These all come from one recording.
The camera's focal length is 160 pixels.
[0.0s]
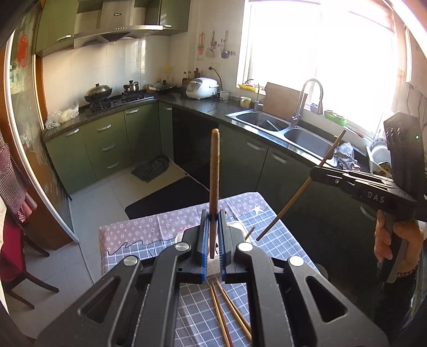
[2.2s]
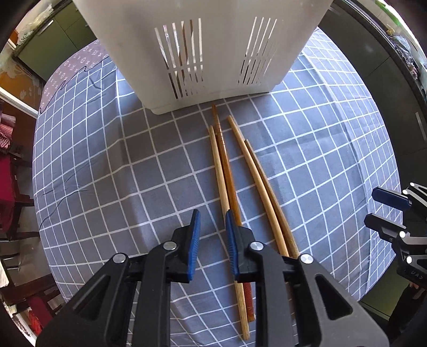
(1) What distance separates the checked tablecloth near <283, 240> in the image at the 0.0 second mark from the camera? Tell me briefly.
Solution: I'd estimate 46.7 cm.
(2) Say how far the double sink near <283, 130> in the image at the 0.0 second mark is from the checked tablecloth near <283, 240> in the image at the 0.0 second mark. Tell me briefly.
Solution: Approximately 76.9 cm.
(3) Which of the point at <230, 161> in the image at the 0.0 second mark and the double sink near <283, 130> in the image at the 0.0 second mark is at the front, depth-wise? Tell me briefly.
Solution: The double sink near <283, 130> in the image at the 0.0 second mark, it seems.
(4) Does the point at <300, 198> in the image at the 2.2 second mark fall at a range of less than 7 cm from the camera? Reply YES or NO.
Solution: NO
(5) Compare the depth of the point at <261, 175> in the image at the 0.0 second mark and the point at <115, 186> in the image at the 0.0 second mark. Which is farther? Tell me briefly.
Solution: the point at <115, 186> in the image at the 0.0 second mark
